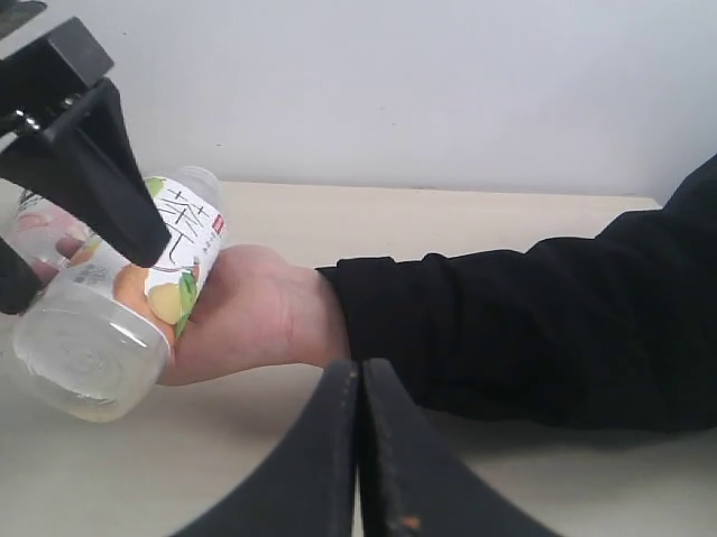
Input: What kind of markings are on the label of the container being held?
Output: Dark handwritten-style lettering and colourful rounded shapes
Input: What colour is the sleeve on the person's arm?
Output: Black
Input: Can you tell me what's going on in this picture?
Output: A person in a dark sleeve holds a clear, labelled container near a dark gripper, above a pale surface with a plain wall behind.
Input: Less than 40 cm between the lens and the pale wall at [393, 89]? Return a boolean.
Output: False
